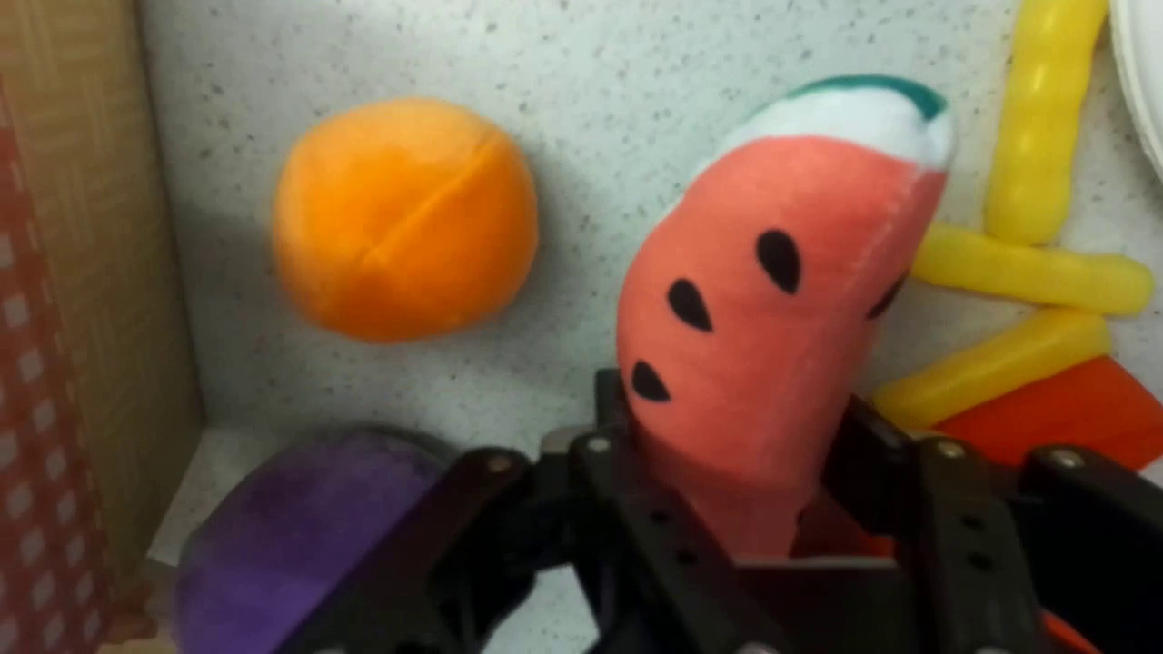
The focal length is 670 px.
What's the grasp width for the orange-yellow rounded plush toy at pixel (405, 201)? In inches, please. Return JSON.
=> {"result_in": 2.1}
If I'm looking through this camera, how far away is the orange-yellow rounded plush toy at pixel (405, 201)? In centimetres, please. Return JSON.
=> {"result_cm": 12.8}
